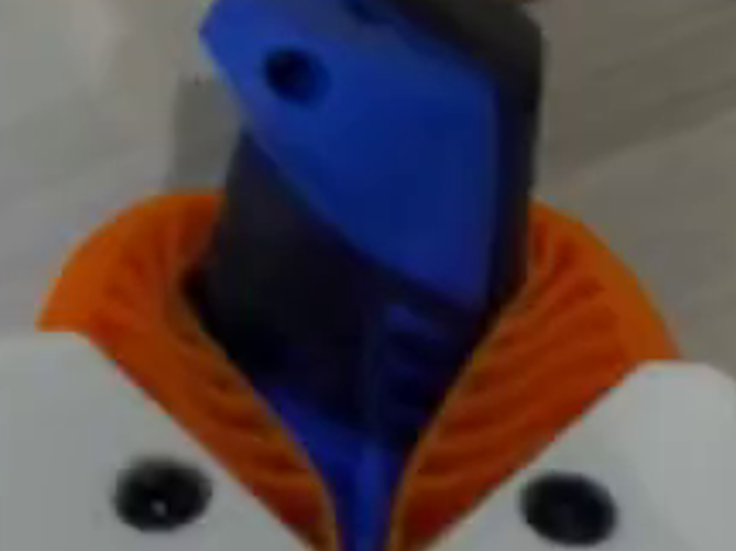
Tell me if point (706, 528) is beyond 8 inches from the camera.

No

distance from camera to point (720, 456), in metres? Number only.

0.128

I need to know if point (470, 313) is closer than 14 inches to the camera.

Yes

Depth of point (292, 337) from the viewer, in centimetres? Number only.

16.0

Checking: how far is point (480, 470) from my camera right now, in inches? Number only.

5.3

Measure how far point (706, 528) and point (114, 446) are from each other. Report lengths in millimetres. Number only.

57

